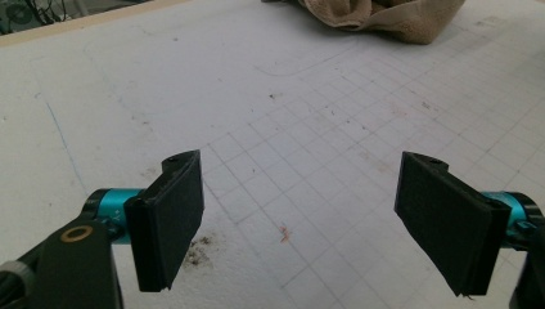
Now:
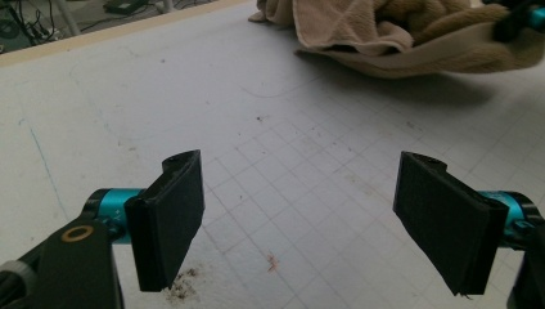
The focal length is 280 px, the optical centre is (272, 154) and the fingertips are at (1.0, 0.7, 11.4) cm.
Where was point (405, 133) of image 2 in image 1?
[420, 113]
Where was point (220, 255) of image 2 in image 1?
[233, 225]
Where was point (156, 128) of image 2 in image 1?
[169, 103]
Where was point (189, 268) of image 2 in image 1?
[202, 236]
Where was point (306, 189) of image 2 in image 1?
[319, 165]
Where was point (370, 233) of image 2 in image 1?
[384, 208]
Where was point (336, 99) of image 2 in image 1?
[349, 79]
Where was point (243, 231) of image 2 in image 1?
[256, 203]
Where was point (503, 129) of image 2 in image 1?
[522, 111]
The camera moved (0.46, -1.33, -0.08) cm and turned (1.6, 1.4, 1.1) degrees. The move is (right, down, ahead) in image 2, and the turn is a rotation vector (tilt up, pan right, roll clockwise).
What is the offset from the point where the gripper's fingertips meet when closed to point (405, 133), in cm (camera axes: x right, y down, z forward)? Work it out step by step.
Match in image 1: (420, 113)
Lens distortion: small
With the camera's turn undone = (420, 113) rotated by (-1.6, -1.4, -1.1) degrees = (410, 119)
Shift in y = 119 - 133 = -14 px
Pixels from centre = 119 - 154 = -35 px
Depth = (focal length · move down - pixels from centre · move ahead) / shift = (280 · (-1.33) - (-35) · (-0.08)) / (-14) = (-372.4 - 2.8) / (-14) = -375.2 / (-14) = 26.8 cm
Right of the camera = (x - centre x) · depth / focal length = (405 - 272) · 26.8 / 280 = 12.7 cm
Down from the camera = (y - centre y) · depth / focal length = (133 - 154) · 26.8 / 280 = -2.0 cm
Offset = (right, down, depth) - fingertips = (12.7, -2.0, 26.8) - (1.0, 0.7, 11.4) = (11.7, -2.7, 15.4) cm
Between the fingers? no
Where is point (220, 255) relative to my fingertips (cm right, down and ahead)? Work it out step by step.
Match in image 1: (233, 225)
Lens distortion: small
With the camera's turn undone = (233, 225) rotated by (-1.6, -1.4, -1.1) degrees = (227, 234)
Shift in y = 234 - 255 = -21 px
Pixels from centre = 234 - 154 = 80 px
Depth = (focal length · move down - pixels from centre · move ahead) / shift = (280 · (-1.33) - 80 · (-0.08)) / (-21) = (-372.4 - (-6.4)) / (-21) = -366 / (-21) = 17.4 cm
Right of the camera = (x - centre x) · depth / focal length = (220 - 272) · 17.4 / 280 = -3.2 cm
Down from the camera = (y - centre y) · depth / focal length = (255 - 154) · 17.4 / 280 = 6.3 cm
Offset = (right, down, depth) - fingertips = (-3.2, 6.3, 17.4) - (1.0, 0.7, 11.4) = (-4.2, 5.6, 6.0) cm
Between the fingers? no
